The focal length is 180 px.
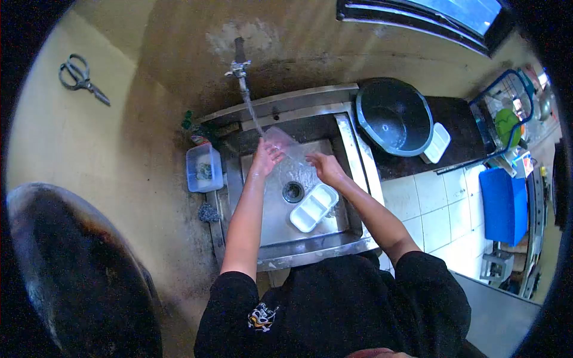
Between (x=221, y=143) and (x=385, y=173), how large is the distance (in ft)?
2.361

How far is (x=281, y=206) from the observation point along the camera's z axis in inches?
34.71

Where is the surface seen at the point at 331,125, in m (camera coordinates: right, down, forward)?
(0.209, -0.272, 0.781)

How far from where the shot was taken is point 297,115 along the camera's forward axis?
712 millimetres

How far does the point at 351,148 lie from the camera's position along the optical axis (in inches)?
26.66

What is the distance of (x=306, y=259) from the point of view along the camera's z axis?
23.70 inches

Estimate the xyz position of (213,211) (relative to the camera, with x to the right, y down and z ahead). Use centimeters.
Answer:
(-27.4, 9.7, 64.8)

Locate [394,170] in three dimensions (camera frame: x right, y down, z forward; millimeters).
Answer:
(506, -69, 747)

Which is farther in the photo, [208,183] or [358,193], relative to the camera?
[208,183]

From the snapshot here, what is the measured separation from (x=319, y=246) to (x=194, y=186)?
0.650m

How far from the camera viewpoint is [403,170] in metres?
0.768

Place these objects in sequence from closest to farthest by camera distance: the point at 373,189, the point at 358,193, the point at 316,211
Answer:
1. the point at 358,193
2. the point at 373,189
3. the point at 316,211

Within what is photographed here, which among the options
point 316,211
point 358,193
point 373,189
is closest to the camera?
point 358,193

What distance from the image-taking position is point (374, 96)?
0.668 m

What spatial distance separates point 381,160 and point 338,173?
15.14 inches

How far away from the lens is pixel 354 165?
0.664 metres

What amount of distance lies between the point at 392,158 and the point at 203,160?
0.823 meters

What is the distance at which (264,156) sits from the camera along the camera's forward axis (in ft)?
1.797

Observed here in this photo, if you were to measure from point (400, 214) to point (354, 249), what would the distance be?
0.982 m

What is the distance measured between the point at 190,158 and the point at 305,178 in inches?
20.88

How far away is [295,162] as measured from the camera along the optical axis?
90.4cm
